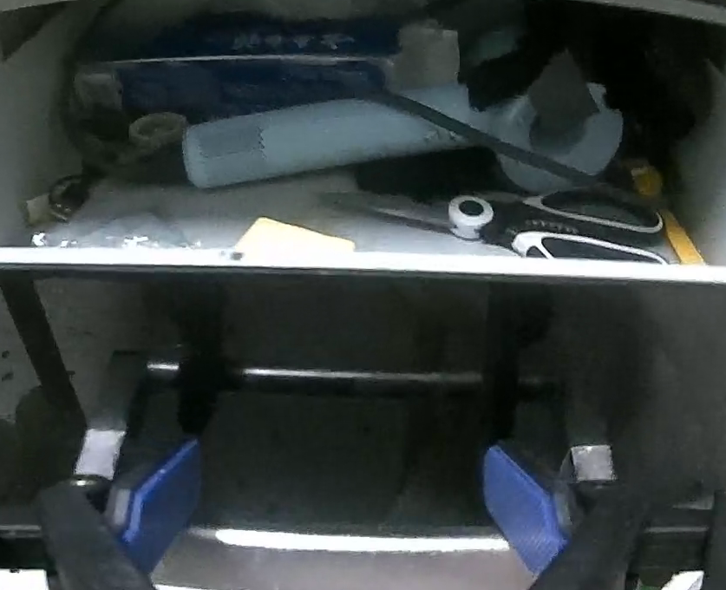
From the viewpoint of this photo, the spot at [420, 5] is 332 millimeters away.
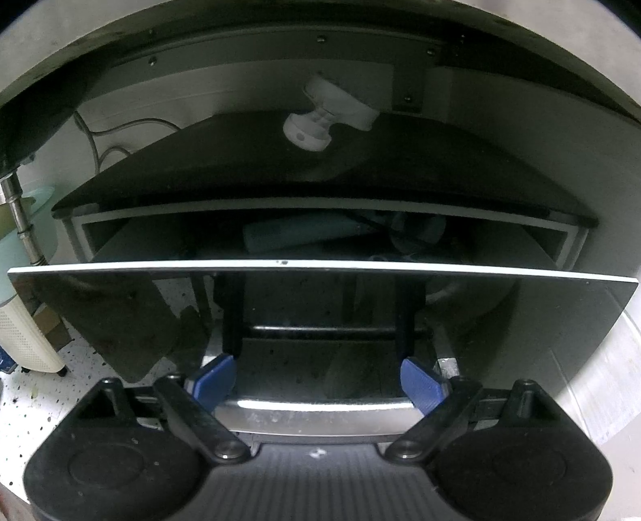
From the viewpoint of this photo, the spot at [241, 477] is 45 millimeters away.
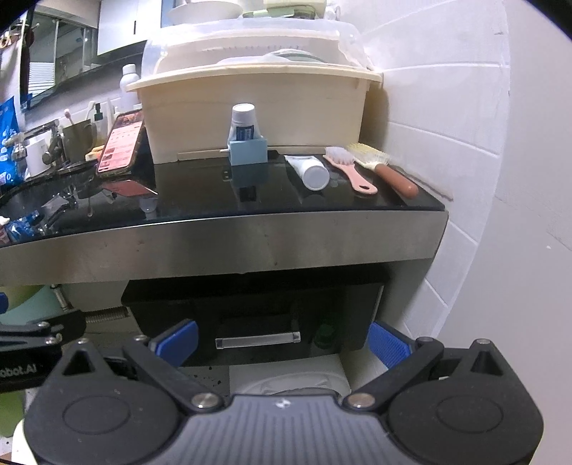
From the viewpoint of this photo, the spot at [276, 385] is 546 millimeters away.
